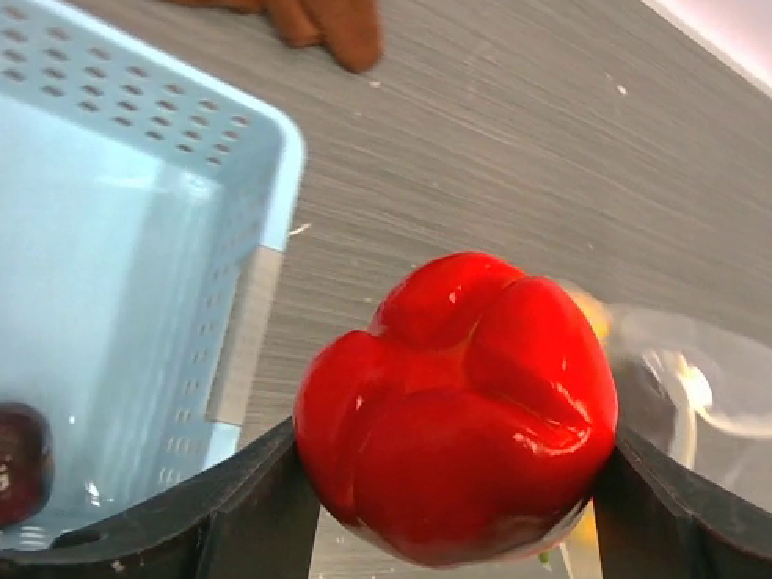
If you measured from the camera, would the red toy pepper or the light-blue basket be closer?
The red toy pepper
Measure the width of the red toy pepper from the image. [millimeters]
60 mm
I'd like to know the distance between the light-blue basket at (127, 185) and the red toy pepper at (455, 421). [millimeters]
290 mm
